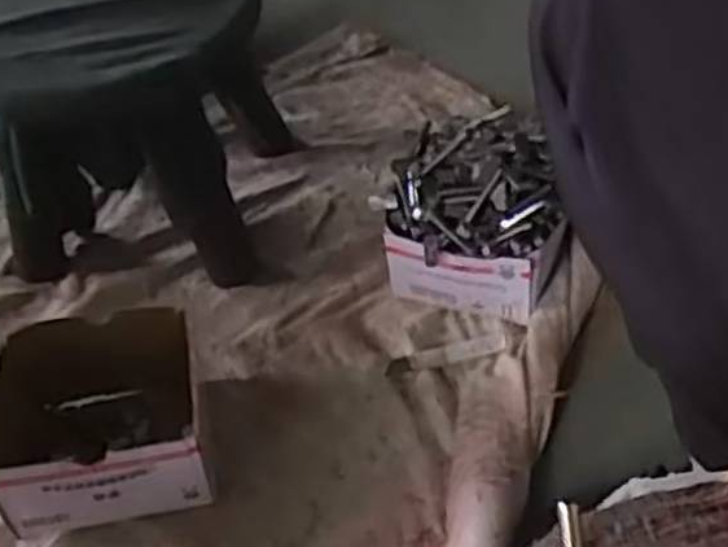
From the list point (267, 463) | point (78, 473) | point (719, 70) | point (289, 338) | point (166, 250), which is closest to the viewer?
point (719, 70)

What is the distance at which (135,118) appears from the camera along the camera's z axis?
76.1 centimetres

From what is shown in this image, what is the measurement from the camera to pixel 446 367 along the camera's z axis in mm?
758

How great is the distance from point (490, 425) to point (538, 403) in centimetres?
4.3

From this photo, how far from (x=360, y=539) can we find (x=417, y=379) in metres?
0.146

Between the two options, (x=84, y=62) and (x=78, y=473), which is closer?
(x=78, y=473)

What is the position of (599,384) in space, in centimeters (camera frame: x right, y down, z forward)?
(18.2, 8.6, 71.0)

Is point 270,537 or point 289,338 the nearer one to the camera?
point 270,537

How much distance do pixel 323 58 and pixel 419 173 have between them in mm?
365

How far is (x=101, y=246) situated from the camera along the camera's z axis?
914mm

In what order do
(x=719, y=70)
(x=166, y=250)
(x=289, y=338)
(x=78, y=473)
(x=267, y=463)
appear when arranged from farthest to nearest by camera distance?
(x=166, y=250) → (x=289, y=338) → (x=267, y=463) → (x=78, y=473) → (x=719, y=70)

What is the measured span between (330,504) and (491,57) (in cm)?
57.9

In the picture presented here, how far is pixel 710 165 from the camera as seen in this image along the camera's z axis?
13.72 inches

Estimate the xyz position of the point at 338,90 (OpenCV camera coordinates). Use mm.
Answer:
(-27, -203, 1046)

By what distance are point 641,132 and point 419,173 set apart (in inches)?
17.25

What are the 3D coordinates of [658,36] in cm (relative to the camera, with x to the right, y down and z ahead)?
(10.8, -8.6, 34.0)

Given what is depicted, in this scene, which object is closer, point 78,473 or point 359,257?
point 78,473

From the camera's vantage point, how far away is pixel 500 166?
73.8 cm

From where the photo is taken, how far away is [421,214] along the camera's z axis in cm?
75.4

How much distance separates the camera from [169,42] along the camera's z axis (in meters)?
0.728

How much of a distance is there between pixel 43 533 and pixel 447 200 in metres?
0.396

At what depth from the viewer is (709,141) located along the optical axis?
0.347 meters

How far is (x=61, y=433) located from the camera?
75.8cm
